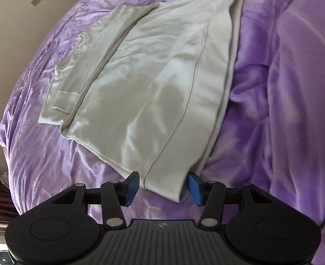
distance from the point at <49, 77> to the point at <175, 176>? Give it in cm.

65.0

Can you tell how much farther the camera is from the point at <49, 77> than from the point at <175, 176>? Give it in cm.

35.7

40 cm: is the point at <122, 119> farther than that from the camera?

nope

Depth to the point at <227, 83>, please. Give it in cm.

18.0

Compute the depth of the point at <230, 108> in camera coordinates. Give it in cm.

17.7

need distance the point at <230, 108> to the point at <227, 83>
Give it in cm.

3.3

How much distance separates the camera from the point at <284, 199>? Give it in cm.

8.8

